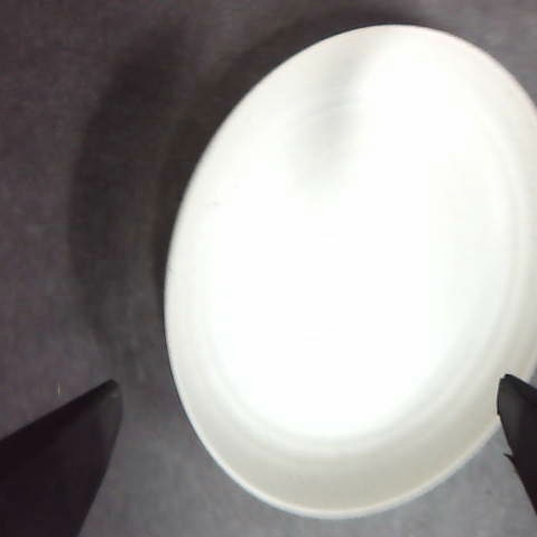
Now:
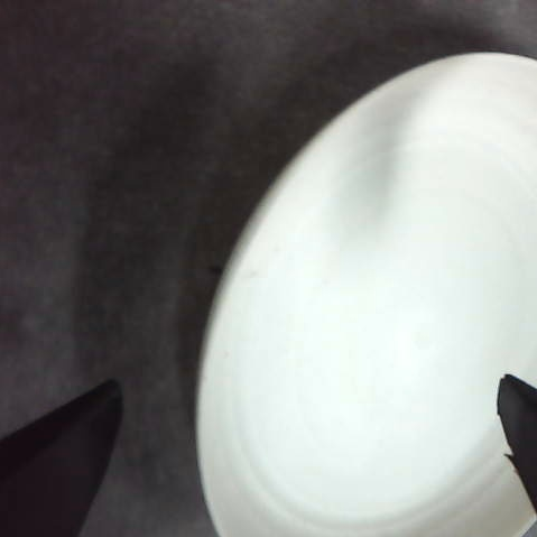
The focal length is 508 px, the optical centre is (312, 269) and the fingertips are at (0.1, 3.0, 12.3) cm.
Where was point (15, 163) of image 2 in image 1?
[25, 101]
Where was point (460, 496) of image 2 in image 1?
[412, 425]
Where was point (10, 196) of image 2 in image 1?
[21, 127]
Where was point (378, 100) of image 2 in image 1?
[313, 59]
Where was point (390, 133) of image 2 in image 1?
[333, 93]
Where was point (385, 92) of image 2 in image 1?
[318, 52]
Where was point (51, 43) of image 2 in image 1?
[54, 11]
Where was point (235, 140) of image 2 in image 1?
[200, 93]
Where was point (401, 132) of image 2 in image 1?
[344, 93]
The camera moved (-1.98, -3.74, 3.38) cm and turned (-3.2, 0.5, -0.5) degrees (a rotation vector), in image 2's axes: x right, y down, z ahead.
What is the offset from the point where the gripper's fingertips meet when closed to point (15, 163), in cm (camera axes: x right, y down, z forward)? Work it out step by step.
Same point in image 1: (25, 101)
Lens distortion: small
Corrected for the turn = (25, 101) rotated by (3.2, -0.5, 0.5) degrees = (15, 65)
Disparity in y = 65 - 163 = -98 px
Pixels from centre = 65 - 269 = -204 px
Depth = (focal length * move down - pixels from centre * move ahead) / disparity = (508 * (-3.74) - (-204) * 3.38) / (-98) = (-1899.92 - (-689.52)) / (-98) = -1210.4 / (-98) = 12.4 cm
Right of the camera = (x - centre x) * depth / focal length = (15 - 312) * 12.4 / 508 = -7.2 cm
Down from the camera = (y - centre y) * depth / focal length = (163 - 269) * 12.4 / 508 = -2.6 cm
From the fingertips = (right, down, depth) - fingertips = (-7.2, -2.6, 12.4) - (0.1, 3.0, 12.3) = (-7.3, -5.6, 0.1) cm
Would closing now pinch that exact spot? no
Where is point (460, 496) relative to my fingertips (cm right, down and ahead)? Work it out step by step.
Same point in image 1: (412, 425)
Lens distortion: small
Corrected for the turn = (412, 425) rotated by (3.2, -0.5, 0.5) degrees = (405, 395)
Disparity in y = 395 - 496 = -101 px
Pixels from centre = 395 - 269 = 126 px
Depth = (focal length * move down - pixels from centre * move ahead) / disparity = (508 * (-3.74) - 126 * 3.38) / (-101) = (-1899.92 - 425.88) / (-101) = -2325.8 / (-101) = 23.0 cm
Right of the camera = (x - centre x) * depth / focal length = (460 - 312) * 23.0 / 508 = 6.7 cm
Down from the camera = (y - centre y) * depth / focal length = (496 - 269) * 23.0 / 508 = 10.3 cm
From the fingertips = (right, down, depth) - fingertips = (6.7, 10.3, 23.0) - (0.1, 3.0, 12.3) = (6.6, 7.3, 10.7) cm
Would closing now pinch that exact spot? no
